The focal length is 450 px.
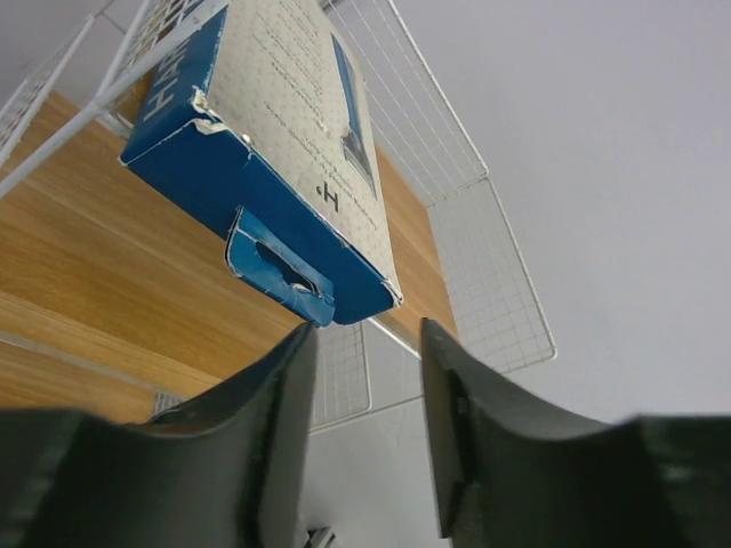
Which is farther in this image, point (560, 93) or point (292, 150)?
point (560, 93)

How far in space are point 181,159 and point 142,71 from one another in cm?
3.1

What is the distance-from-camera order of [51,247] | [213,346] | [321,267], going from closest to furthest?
[321,267], [51,247], [213,346]

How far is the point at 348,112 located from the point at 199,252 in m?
0.211

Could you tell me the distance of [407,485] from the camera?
683 mm

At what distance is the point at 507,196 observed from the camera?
1.822 ft

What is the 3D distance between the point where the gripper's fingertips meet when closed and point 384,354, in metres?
0.508

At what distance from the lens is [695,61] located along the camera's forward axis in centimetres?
47.2

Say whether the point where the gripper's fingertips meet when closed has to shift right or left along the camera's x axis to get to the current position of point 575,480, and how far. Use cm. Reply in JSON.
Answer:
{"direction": "right", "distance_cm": 2.1}

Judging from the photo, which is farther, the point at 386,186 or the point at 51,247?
the point at 386,186

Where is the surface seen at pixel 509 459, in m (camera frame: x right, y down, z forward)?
(0.016, 0.021, 0.051)

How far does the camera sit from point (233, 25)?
0.154m

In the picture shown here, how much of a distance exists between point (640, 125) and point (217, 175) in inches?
20.47

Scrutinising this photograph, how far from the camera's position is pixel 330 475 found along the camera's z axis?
725mm

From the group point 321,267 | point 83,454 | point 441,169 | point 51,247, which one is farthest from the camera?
point 441,169

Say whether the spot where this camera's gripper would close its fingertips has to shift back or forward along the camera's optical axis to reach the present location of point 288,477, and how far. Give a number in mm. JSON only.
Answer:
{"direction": "back", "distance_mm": 55}

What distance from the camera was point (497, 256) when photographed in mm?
392

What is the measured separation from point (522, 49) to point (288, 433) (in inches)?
22.06

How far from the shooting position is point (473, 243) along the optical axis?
1.346 feet

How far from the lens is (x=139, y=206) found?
34.2 centimetres

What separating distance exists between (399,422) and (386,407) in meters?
0.300

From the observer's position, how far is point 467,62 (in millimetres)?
545

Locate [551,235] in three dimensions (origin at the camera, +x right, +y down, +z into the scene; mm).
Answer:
(219, -49, 546)

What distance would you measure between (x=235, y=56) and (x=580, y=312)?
0.518 m

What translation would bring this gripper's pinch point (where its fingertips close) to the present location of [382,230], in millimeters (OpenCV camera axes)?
(6, -39, 52)

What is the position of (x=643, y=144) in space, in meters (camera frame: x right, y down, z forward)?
(0.306, -0.148, 0.499)
